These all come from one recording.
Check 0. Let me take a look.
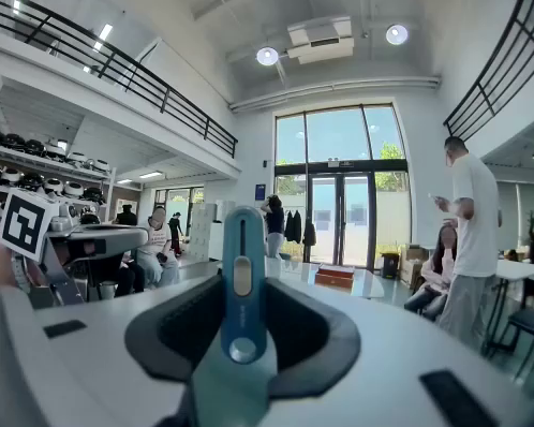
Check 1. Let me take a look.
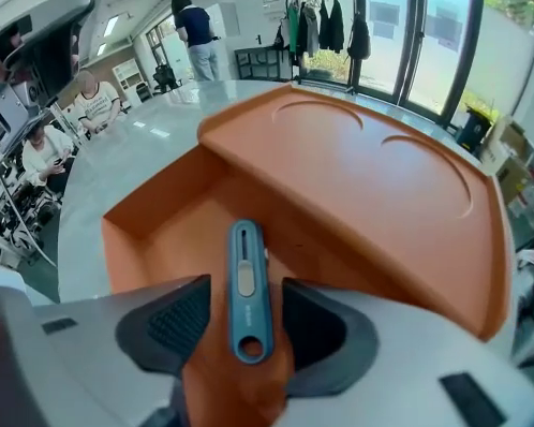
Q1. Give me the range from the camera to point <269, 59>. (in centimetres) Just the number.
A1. 205

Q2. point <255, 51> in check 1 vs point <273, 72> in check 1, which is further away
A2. point <273, 72> in check 1

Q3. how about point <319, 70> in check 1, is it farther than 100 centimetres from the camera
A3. yep

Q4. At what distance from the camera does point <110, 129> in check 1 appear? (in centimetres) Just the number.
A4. 40

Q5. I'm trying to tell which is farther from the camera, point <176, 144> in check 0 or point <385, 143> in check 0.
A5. point <385, 143> in check 0

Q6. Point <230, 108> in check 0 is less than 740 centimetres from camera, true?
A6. yep

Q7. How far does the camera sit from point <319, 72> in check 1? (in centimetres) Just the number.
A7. 217

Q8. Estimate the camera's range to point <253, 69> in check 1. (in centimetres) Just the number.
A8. 235

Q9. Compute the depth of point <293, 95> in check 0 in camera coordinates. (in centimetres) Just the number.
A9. 379

